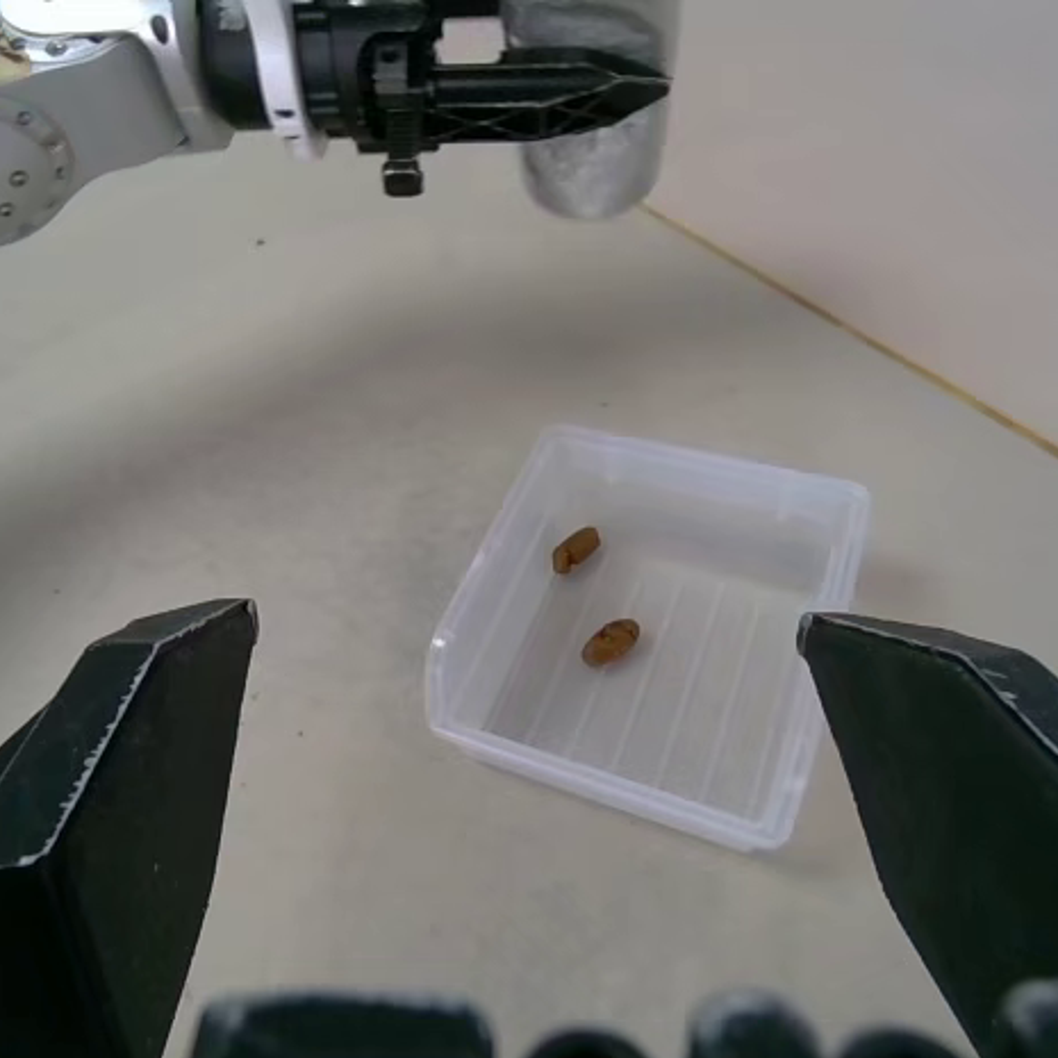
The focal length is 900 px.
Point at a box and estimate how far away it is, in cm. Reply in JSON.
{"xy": [626, 786], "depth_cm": 24.8}
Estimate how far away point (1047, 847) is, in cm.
6.6
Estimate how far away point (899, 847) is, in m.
0.09
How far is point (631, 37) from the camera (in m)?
0.26
